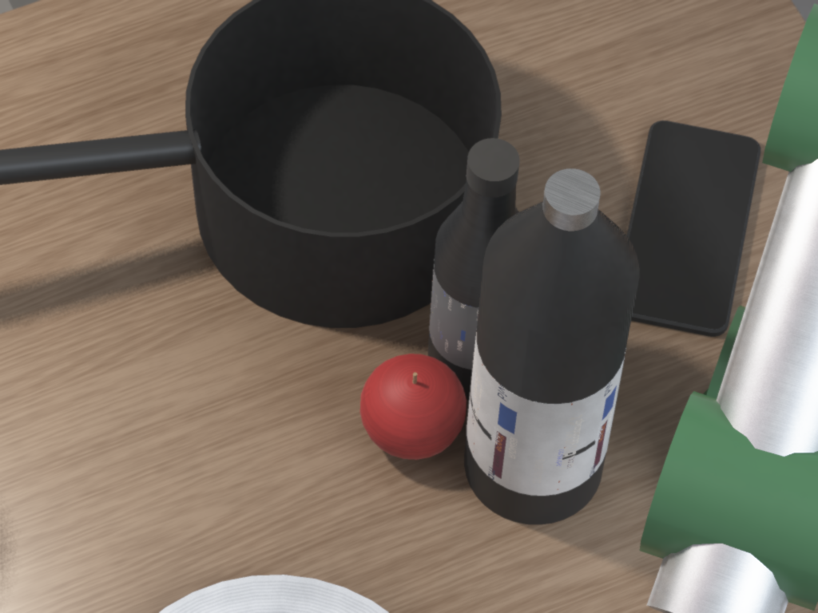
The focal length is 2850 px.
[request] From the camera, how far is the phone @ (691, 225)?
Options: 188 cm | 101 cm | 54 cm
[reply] 188 cm
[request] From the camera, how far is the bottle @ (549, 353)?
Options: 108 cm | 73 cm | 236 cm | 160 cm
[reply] 160 cm
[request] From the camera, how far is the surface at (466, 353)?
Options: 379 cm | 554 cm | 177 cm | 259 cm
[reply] 177 cm
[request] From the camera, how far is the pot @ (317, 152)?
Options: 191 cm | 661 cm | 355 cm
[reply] 191 cm
